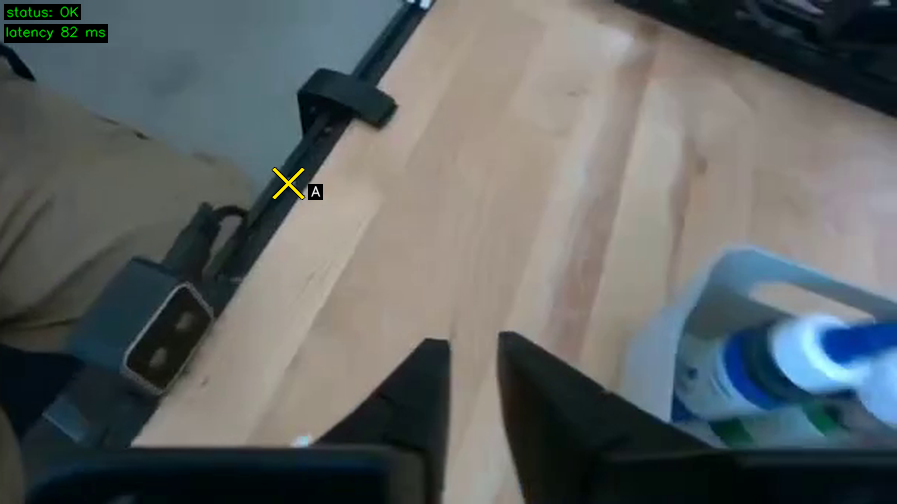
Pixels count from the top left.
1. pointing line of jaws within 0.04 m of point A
no
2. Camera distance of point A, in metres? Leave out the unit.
0.287
